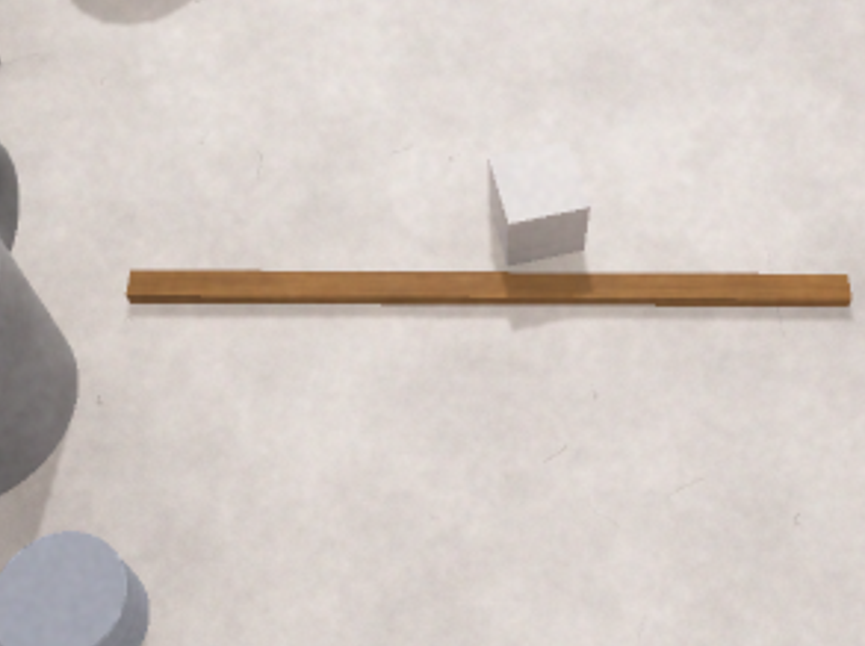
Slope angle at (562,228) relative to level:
89 deg
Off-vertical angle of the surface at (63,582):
90 deg
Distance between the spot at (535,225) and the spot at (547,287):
24 mm
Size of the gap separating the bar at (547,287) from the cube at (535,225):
6 mm
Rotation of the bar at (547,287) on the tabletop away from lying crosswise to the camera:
2 deg
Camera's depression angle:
62 deg
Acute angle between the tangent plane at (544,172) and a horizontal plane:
0 deg
